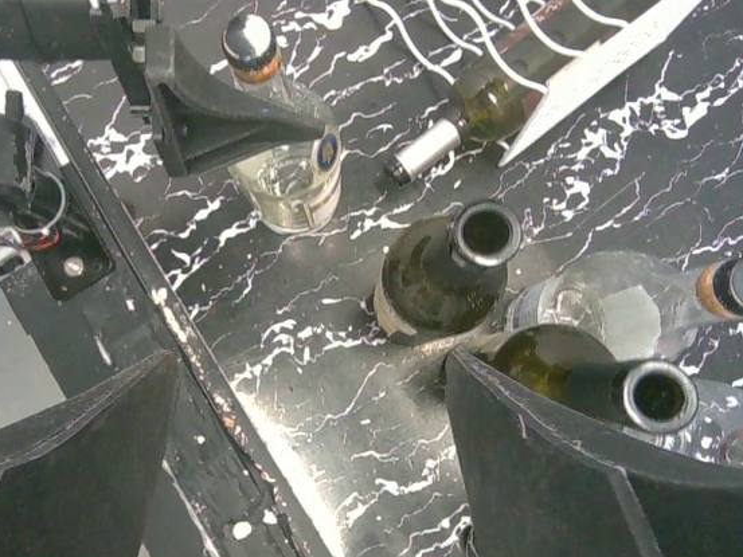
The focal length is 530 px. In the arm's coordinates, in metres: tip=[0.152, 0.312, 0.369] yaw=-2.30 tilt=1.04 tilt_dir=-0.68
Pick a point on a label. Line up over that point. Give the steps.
Label: pixel (397, 322)
Spot straight below the gripper: (342, 381)
Gap right in the image ≈ 0.040 m
Gap up in the image ≈ 0.037 m
Image right, in the arm's axes = (cos(yaw), sin(yaw)) = (cos(-2.30), sin(-2.30)) = (-0.666, -0.746)
Image up, in the arm's axes = (-sin(yaw), cos(yaw)) = (0.746, -0.666)
Move = gap right · image right + gap up · image up = 0.040 · (-0.666, -0.746) + 0.037 · (0.746, -0.666) = (0.001, -0.054) m
Target = tip + move = (0.152, 0.312) + (0.001, -0.054) = (0.153, 0.258) m
Length of the move = √(0.001² + (-0.054)²) = 0.054 m
Already lined up (within 0.02 m)? 0.054 ≥ 0.02, so no
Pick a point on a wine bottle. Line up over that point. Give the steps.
Wine bottle: pixel (644, 306)
Spot straight below the gripper: (342, 381)
Gap right in the image ≈ 0.184 m
Gap up in the image ≈ 0.043 m
Image right, in the arm's axes = (cos(yaw), sin(yaw)) = (cos(-2.30), sin(-2.30)) = (-0.666, -0.746)
Image up, in the arm's axes = (-sin(yaw), cos(yaw)) = (0.746, -0.666)
Move = gap right · image right + gap up · image up = 0.184 · (-0.666, -0.746) + 0.043 · (0.746, -0.666) = (-0.090, -0.166) m
Target = tip + move = (0.152, 0.312) + (-0.090, -0.166) = (0.062, 0.146) m
Length of the move = √((-0.090)² + (-0.166)²) = 0.189 m
Already lined up (within 0.02 m)? 0.189 ≥ 0.02, so no
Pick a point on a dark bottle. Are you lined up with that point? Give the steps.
Dark bottle: pixel (558, 360)
Spot straight below the gripper: (342, 381)
Gap right in the image ≈ 0.119 m
Gap up in the image ≈ 0.009 m
Image right, in the arm's axes = (cos(yaw), sin(yaw)) = (cos(-2.30), sin(-2.30)) = (-0.666, -0.746)
Image up, in the arm's axes = (-sin(yaw), cos(yaw)) = (0.746, -0.666)
Move = gap right · image right + gap up · image up = 0.119 · (-0.666, -0.746) + 0.009 · (0.746, -0.666) = (-0.073, -0.095) m
Target = tip + move = (0.152, 0.312) + (-0.073, -0.095) = (0.079, 0.217) m
Length of the move = √((-0.073)² + (-0.095)²) = 0.120 m
Lined up (within 0.02 m)? 0.120 ≥ 0.02, so no
